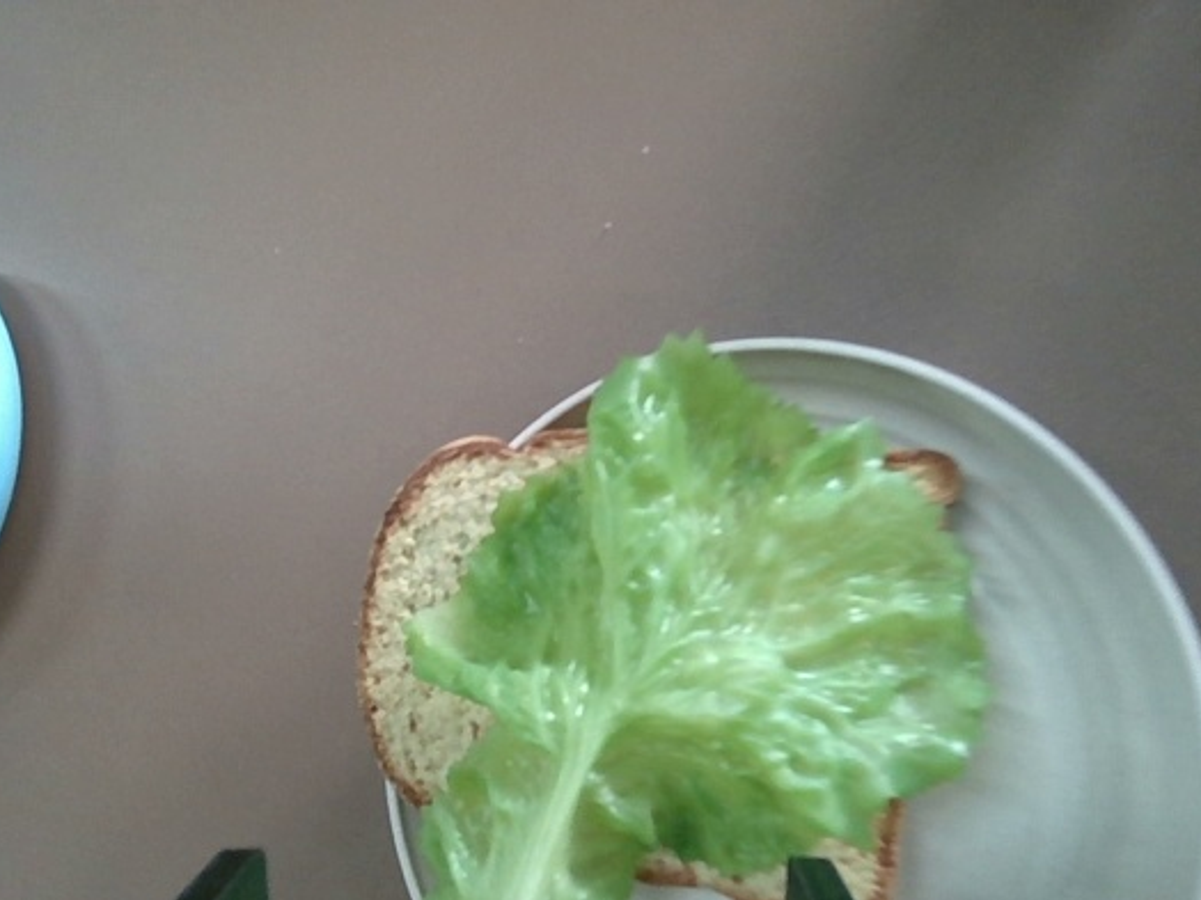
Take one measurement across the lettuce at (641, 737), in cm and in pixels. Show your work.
True span ~ 10.4 cm
Edges: (493, 516), (736, 877)
Span in pixels = sqrt((736 - 493)**2 + (877 - 516)**2) = 435 px
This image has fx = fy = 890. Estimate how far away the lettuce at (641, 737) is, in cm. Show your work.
Depth = focal length * true span / span in pixels = 890 * 10.4 / 435 = 21.3 cm
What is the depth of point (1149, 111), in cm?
21.5
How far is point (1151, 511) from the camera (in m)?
0.20
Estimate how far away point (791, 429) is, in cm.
20.0
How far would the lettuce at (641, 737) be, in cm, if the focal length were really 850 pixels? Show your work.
Depth = focal length * true span / span in pixels = 850 * 10.4 / 435 = 20.3 cm
